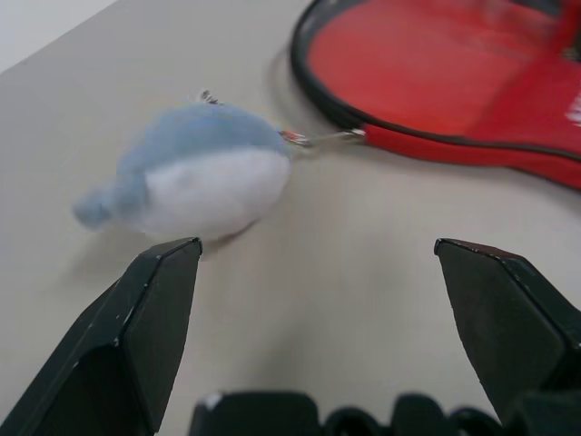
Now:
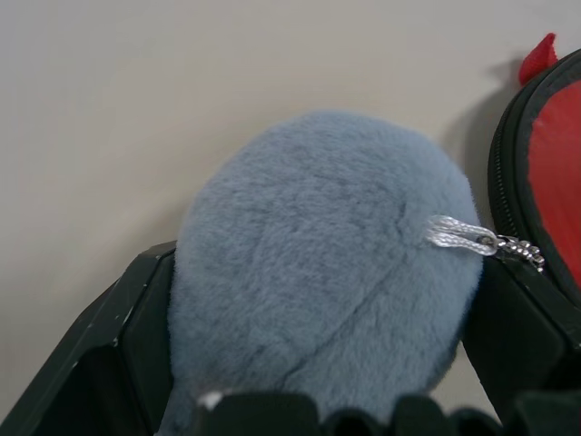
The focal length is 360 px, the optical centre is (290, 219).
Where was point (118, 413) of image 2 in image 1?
on the gripper
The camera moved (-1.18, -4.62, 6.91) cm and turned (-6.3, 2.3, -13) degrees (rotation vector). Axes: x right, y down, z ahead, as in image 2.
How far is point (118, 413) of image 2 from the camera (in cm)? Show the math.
Match in image 1: it moves with the camera, so can't triangulate
Depth by eye ≈ 6.2 cm
